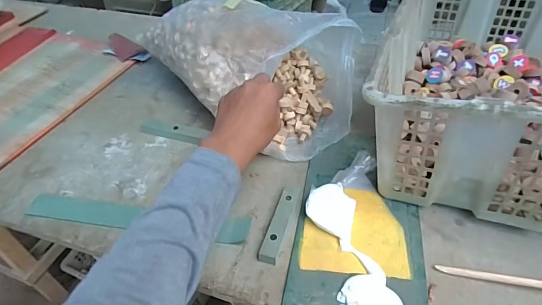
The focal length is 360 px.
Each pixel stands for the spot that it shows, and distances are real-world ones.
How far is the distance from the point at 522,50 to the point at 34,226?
32.65 inches

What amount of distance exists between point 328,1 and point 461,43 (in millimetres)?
1271

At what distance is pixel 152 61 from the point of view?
73.0 cm

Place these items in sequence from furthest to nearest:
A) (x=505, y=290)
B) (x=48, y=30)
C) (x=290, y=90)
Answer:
(x=48, y=30) → (x=290, y=90) → (x=505, y=290)

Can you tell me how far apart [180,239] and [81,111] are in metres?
0.421

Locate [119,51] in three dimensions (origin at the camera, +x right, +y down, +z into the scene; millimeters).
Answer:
(-313, -210, 738)

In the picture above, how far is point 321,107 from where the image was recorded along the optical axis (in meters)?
0.553

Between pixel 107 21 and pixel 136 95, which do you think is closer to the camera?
pixel 136 95

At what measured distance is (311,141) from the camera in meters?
0.536

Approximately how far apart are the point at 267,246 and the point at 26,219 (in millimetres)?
320

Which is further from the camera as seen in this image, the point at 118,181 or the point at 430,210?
the point at 118,181

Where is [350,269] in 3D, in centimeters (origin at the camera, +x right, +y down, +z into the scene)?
(8.7, 12.9, 39.3)

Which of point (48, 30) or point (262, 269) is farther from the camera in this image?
point (48, 30)

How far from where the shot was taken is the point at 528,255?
40.2 centimetres

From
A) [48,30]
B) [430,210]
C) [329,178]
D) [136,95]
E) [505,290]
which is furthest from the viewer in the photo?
[48,30]

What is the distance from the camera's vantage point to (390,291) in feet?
1.206

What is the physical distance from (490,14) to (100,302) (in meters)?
0.746

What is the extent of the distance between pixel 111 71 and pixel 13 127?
0.200 meters

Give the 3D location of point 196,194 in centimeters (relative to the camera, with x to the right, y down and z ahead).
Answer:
(-7.2, 4.0, 34.2)

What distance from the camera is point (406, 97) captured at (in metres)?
0.336

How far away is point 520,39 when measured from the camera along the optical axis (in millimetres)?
647

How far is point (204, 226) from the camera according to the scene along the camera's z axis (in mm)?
343

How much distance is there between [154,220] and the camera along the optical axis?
0.327 metres
